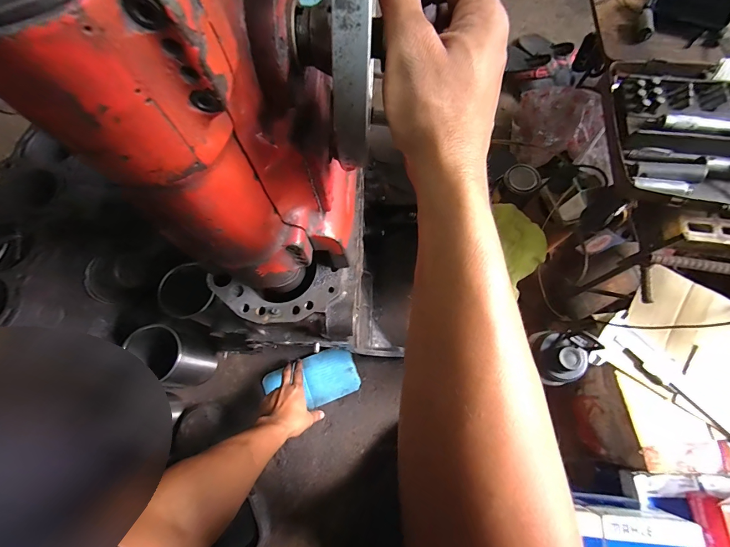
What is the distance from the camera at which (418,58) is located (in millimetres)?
172

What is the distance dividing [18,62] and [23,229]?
57.6cm

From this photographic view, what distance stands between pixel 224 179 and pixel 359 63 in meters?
0.112

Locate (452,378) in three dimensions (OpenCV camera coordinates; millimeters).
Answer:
(46, 56, 181)

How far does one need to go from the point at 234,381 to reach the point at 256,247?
1.687 feet

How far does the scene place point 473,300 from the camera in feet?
0.595

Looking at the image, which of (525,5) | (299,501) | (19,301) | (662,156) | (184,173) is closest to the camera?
(184,173)

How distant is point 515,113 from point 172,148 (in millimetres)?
927

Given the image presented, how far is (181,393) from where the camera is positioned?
701 millimetres

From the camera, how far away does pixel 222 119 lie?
0.193 meters

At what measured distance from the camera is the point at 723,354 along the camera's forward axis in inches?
20.27

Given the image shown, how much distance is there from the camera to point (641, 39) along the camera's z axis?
495mm

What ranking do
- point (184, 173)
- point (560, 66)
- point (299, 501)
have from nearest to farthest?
point (184, 173)
point (299, 501)
point (560, 66)

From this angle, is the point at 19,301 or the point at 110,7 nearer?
the point at 110,7

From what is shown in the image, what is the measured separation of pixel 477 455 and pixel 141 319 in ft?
2.423

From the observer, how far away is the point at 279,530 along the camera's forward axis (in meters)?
0.626

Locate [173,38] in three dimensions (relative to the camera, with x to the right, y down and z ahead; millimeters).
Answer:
(-75, -92, 134)

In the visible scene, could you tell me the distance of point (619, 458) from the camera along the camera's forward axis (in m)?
0.537

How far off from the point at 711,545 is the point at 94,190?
1079 mm

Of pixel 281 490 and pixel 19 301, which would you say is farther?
pixel 281 490

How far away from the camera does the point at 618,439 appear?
537 millimetres

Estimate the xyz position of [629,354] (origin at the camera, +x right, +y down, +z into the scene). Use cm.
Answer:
(40.8, 12.5, 53.0)
